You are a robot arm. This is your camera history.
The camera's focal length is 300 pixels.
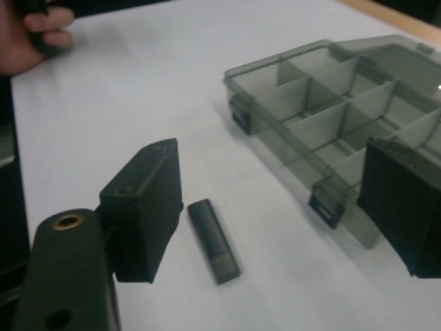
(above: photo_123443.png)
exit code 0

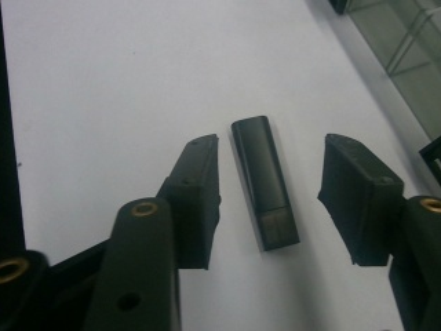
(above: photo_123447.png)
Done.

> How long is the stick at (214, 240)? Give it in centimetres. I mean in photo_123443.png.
6.0 centimetres
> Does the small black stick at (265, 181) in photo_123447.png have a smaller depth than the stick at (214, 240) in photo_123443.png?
yes
